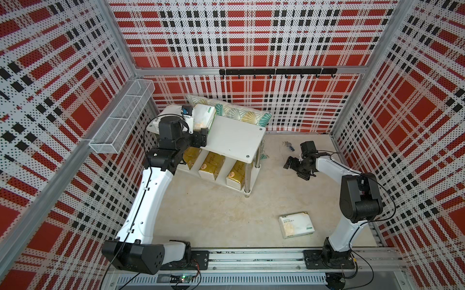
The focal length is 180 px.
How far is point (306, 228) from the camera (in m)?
0.785
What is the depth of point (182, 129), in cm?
54.8
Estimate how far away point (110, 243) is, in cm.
38.1
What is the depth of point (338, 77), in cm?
96.9
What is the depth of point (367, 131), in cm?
95.2
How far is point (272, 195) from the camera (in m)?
0.947
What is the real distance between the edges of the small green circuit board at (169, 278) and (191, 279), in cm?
10.8
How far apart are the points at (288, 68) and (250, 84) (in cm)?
22.4
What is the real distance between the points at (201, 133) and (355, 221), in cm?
55.5
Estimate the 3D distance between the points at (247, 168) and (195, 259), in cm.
44.5
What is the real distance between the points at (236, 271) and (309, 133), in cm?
96.3
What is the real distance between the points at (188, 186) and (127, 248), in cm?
54.6
